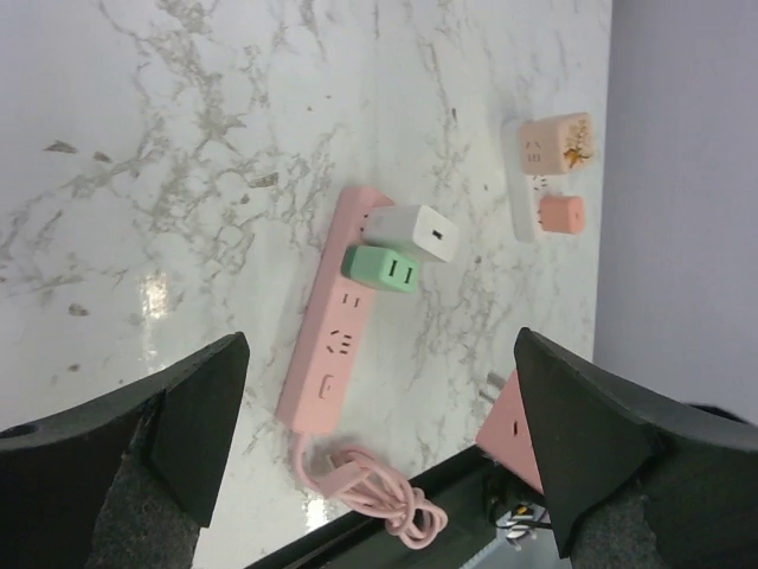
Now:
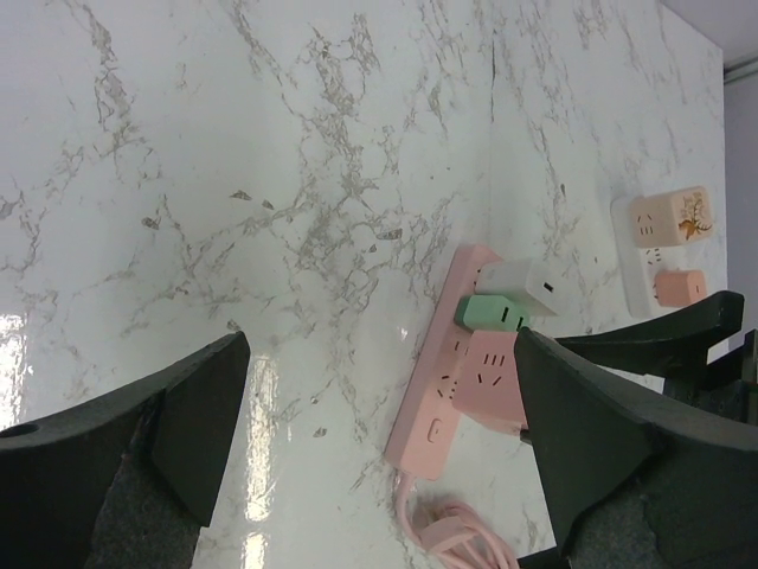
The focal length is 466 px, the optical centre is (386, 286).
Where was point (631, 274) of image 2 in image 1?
[519, 200]
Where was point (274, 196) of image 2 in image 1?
[109, 145]
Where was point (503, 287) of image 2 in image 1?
[391, 238]
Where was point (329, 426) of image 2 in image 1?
hidden
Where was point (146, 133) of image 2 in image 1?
out of view
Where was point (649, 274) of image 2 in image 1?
[535, 199]
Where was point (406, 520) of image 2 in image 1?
[304, 472]
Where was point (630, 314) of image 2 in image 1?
[516, 239]
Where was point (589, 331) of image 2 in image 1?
[478, 260]
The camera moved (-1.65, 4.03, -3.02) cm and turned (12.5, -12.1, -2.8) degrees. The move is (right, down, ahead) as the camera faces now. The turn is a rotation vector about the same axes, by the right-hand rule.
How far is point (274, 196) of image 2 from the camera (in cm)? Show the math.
Same point in image 1: (109, 145)
Lens distortion: small
With the camera's turn undone = (109, 145) rotated by (-12.5, 12.1, 2.8) degrees = (241, 249)
Disparity in y = 249 − 196 = 53 px
Pixels from centre = 249 − 286 = -37 px
Depth = (focal length × move down − pixels from centre × move ahead) / disparity = (466 × 4.03 − (-37) × (-3.02)) / 53 = (1877.98 − 111.74) / 53 = 1766.24 / 53 = 33.3 cm
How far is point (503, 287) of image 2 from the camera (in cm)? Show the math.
Same point in image 1: (391, 238)
Lens distortion: small
With the camera's turn undone = (391, 238) rotated by (-12.5, 12.1, 2.8) degrees = (491, 343)
Disparity in y = 343 − 287 = 56 px
Pixels from centre = 343 − 286 = 57 px
Depth = (focal length × move down − pixels from centre × move ahead) / disparity = (466 × 4.03 − 57 × (-3.02)) / 56 = (1877.98 − (-172.14)) / 56 = 2050.12 / 56 = 36.6 cm
